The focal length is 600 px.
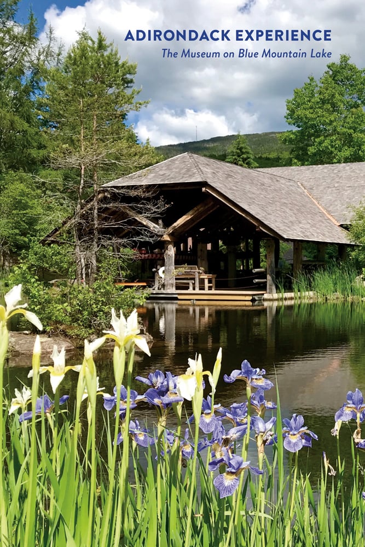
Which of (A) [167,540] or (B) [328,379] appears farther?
(B) [328,379]

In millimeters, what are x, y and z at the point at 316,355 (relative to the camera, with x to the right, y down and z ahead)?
(2324, 1433, 10469)

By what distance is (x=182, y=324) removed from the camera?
15.3 m

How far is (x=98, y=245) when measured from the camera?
19.0m

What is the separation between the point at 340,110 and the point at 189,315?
30.1 m

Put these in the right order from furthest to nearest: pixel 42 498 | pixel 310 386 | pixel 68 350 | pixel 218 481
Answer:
1. pixel 68 350
2. pixel 310 386
3. pixel 42 498
4. pixel 218 481

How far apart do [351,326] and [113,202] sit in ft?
38.3

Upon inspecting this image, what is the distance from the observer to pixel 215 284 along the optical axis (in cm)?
2811

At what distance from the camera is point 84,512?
171 cm

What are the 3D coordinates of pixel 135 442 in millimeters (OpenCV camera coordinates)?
(-193, 702, 2494)

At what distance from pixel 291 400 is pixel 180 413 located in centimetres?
549

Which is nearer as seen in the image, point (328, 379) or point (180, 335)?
point (328, 379)

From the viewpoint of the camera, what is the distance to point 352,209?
96.1 ft

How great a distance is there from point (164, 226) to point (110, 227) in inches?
96.2

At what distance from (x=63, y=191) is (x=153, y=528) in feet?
128

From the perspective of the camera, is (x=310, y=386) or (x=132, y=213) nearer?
(x=310, y=386)

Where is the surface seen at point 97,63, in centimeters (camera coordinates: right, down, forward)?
(-627, -1544, 4416)

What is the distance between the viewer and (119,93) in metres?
40.6

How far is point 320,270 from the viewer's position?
2492cm

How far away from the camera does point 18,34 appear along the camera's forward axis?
37.5 metres

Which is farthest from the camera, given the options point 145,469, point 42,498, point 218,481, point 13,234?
point 13,234

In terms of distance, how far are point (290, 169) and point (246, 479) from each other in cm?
3571

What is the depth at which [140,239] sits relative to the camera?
77.5 feet
